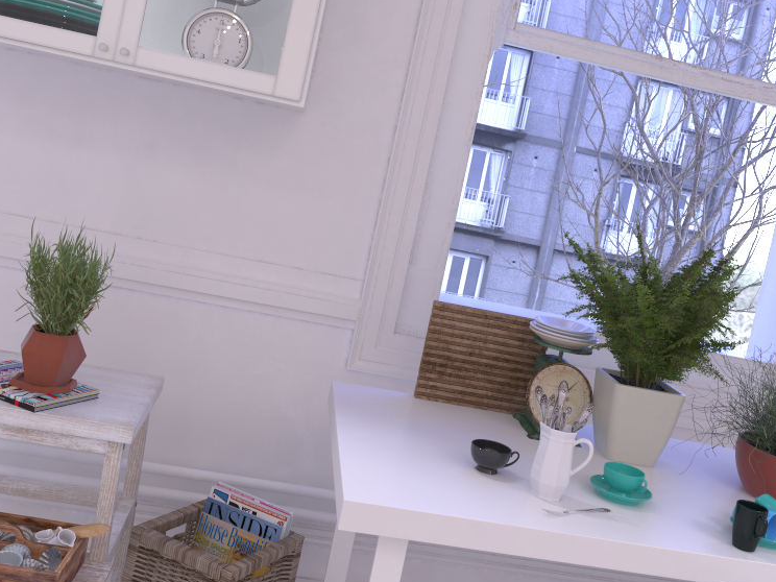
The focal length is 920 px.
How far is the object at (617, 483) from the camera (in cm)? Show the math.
Edges: (590, 478), (652, 495)
Actual size ≈ 12.3 cm
Apparent size = √((652 - 590)² + (495 - 478)²) = 64 px
Depth = focal length × actual size / apparent size = 920 × 12.3 / 64 = 176.8 cm
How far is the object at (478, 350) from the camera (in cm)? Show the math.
Edges: (423, 349), (534, 371)
Actual size ≈ 27.3 cm
Apparent size = √((534 - 423)² + (371 - 349)²) = 113 px
Depth = focal length × actual size / apparent size = 920 × 27.3 / 113 = 222.3 cm
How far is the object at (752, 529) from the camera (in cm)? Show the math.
Edges: (749, 500), (749, 552)
Actual size ≈ 9.1 cm
Apparent size = 552 - 500 = 52 px
Depth = focal length × actual size / apparent size = 920 × 9.1 / 52 = 161.0 cm
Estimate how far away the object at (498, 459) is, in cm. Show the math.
Edges: (472, 456), (519, 456)
Actual size ≈ 9.0 cm
Apparent size = 519 - 472 = 47 px
Depth = focal length × actual size / apparent size = 920 × 9.0 / 47 = 176.2 cm
